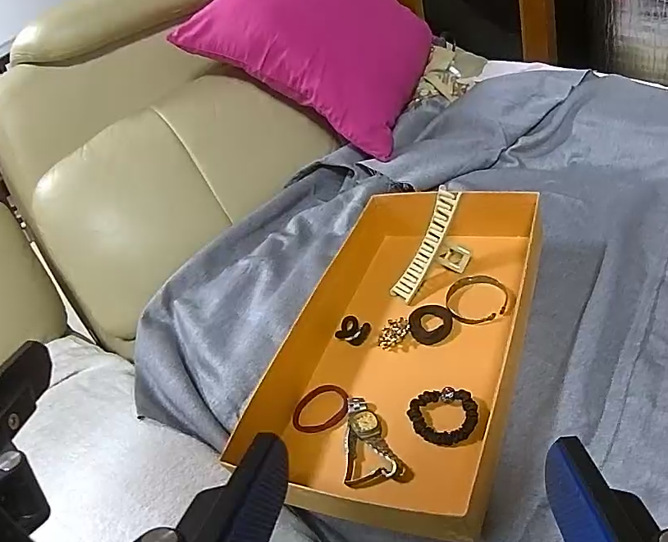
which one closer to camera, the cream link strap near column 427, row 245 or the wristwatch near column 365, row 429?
The wristwatch is nearer the lens.
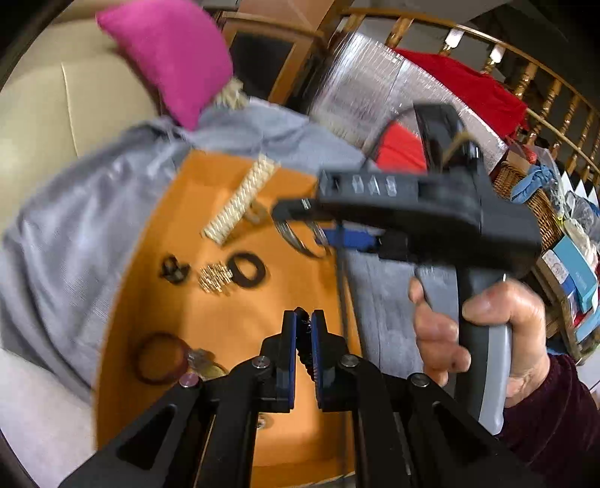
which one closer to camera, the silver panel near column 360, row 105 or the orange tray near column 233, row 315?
The orange tray is nearer the lens.
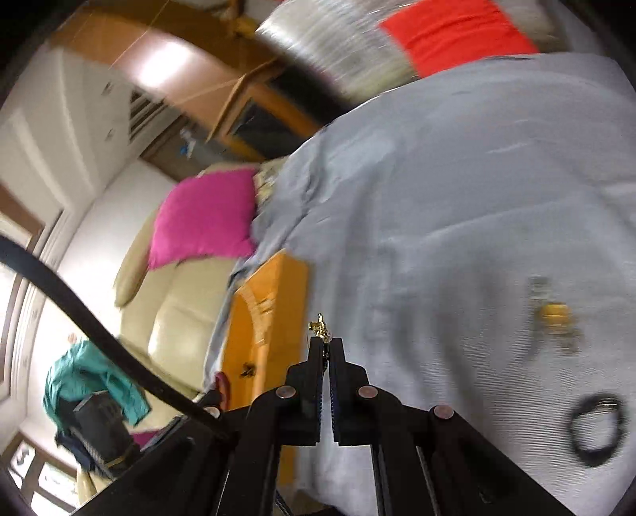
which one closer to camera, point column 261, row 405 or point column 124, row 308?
Point column 261, row 405 is nearer the lens.
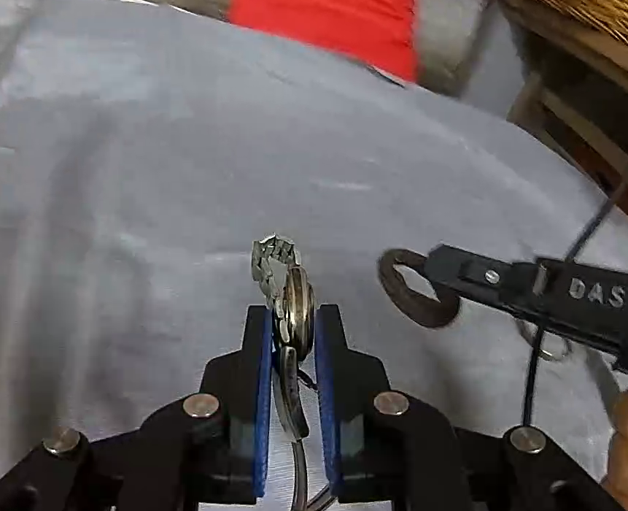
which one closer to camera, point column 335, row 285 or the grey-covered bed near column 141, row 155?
Point column 335, row 285 is nearer the lens.
